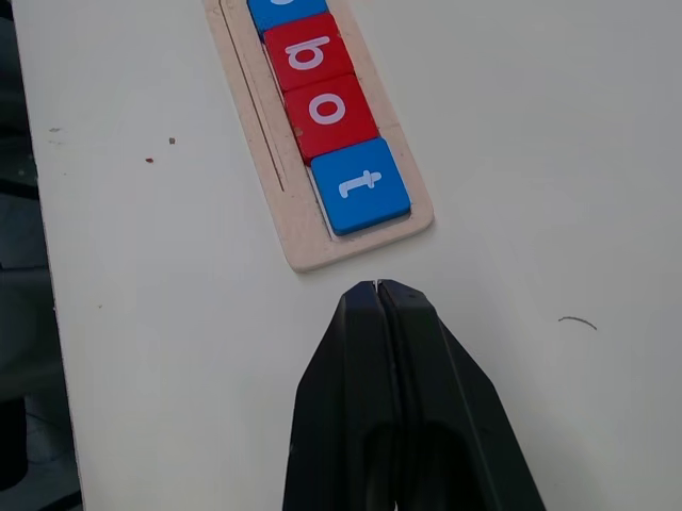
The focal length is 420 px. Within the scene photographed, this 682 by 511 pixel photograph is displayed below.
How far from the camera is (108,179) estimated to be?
178mm

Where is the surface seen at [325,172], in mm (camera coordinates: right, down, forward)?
(-4, -31, 160)

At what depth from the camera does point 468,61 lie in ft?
0.609

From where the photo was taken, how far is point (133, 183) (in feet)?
0.583

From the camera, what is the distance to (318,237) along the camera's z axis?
0.160 m

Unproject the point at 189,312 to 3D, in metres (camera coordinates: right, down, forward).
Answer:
(-0.057, 0.023, 0.165)

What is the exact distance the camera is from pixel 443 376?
64mm

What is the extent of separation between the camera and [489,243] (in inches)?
6.56

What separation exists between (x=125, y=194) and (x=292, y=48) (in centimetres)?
9.3

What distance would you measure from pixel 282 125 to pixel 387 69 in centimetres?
5.5

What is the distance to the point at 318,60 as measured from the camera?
171 mm

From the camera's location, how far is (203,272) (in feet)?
0.554

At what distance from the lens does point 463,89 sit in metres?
0.183

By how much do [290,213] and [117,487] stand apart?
117 mm

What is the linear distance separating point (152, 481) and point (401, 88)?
184 millimetres

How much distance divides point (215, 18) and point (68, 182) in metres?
0.097

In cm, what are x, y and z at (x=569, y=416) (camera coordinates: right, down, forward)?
(8.6, 5.9, 15.3)

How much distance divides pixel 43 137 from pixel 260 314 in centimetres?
12.6
